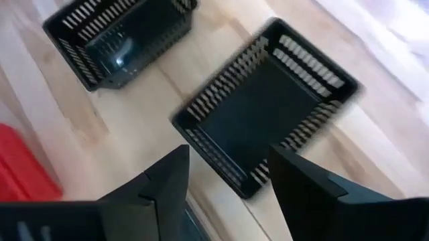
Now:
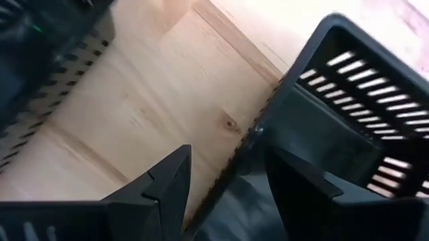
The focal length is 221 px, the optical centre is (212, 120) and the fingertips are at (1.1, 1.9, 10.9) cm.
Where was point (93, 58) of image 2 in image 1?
[183, 35]
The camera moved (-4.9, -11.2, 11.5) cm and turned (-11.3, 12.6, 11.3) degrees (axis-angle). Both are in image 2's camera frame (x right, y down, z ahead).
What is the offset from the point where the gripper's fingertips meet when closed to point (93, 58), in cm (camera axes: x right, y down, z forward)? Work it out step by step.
Match in image 1: (183, 35)
Lens distortion: small
Corrected for the turn = (183, 35) rotated by (11.3, -12.6, -11.3) degrees = (101, -14)
Shift in y = -14 - 58 = -72 px
Pixels from centre = -14 - 120 = -134 px
Depth = (focal length * move down - pixels from centre * move ahead) / shift = (221 * (-11.2) - (-134) * 11.5) / (-72) = (-2475.2 - (-1541)) / (-72) = -934.2 / (-72) = 13.0 cm
Right of the camera = (x - centre x) * depth / focal length = (93 - 212) * 13.0 / 221 = -7.0 cm
Down from the camera = (y - centre y) * depth / focal length = (58 - 120) * 13.0 / 221 = -3.6 cm
Offset = (right, down, depth) - fingertips = (-7.0, -3.6, 13.0) - (1.1, 1.9, 10.9) = (-8.1, -5.5, 2.1) cm
If I closed now, would that point be between the fingertips? no
